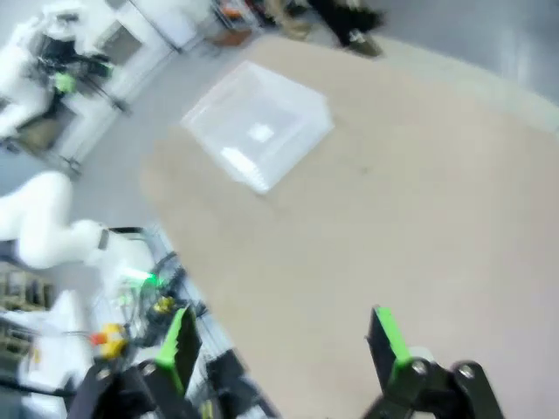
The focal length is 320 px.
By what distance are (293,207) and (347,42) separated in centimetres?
171.6

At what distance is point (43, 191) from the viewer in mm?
581

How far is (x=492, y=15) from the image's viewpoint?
154.5cm

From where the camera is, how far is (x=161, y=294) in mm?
771

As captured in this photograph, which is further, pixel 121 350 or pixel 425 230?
pixel 121 350

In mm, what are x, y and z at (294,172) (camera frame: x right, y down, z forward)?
(24, -89, 571)

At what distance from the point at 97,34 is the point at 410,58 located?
10.782 ft

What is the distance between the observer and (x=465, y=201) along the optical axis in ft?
1.32

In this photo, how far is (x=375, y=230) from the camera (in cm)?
45.3

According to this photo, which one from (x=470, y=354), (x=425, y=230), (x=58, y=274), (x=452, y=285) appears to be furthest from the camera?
(x=58, y=274)

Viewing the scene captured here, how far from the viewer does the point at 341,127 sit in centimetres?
56.5

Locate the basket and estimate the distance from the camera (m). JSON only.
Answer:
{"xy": [293, 157], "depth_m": 0.563}

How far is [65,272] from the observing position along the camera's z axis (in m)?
2.62

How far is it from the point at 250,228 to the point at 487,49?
1.93m

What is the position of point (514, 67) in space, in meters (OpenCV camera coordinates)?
(1.356, -0.893, 1.326)

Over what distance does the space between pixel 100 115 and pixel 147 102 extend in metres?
0.77

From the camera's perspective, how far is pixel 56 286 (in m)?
2.64

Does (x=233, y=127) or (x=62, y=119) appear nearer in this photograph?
(x=233, y=127)
